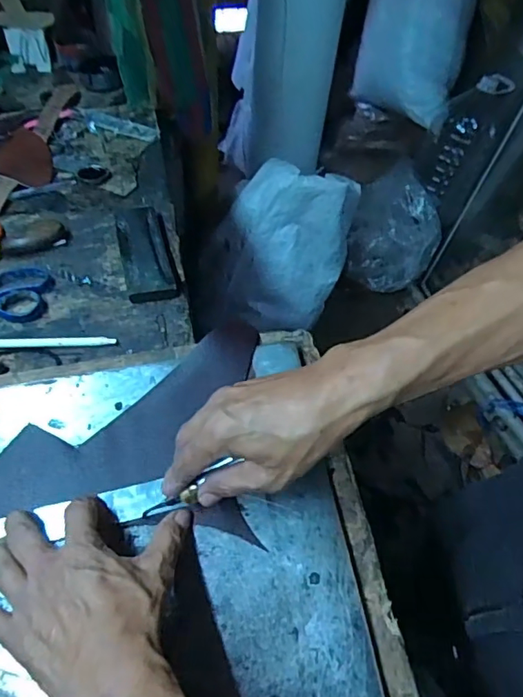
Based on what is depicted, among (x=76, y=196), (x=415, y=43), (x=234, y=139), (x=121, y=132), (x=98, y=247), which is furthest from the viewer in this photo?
(x=234, y=139)

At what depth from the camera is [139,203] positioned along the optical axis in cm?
69.2

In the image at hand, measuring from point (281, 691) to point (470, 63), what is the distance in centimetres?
176.1

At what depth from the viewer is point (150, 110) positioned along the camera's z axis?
83.4 centimetres

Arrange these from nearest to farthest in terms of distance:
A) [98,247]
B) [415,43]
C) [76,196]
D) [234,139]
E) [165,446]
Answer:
[165,446] < [98,247] < [76,196] < [415,43] < [234,139]

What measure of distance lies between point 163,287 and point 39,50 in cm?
60.0

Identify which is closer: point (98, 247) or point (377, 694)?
point (377, 694)

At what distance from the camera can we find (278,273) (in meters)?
1.181

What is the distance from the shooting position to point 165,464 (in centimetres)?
42.7

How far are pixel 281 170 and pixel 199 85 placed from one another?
24.0cm

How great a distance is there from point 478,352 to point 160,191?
20.73 inches

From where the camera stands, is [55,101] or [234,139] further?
[234,139]

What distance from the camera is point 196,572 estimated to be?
379 millimetres

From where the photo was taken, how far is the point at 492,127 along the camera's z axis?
151.1 centimetres

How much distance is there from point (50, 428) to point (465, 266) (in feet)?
5.195

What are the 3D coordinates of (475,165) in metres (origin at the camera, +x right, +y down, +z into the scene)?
(0.638, -0.546, 1.595)

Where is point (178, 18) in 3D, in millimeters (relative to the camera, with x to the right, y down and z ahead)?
(-150, -593, 961)

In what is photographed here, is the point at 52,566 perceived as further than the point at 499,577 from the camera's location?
No

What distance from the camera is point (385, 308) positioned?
1.798 meters

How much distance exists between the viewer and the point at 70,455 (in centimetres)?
43.3

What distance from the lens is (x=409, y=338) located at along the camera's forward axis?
32.7 cm

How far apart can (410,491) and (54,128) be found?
1.175 meters

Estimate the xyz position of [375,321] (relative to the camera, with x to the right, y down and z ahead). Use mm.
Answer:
(389, -93, 1819)
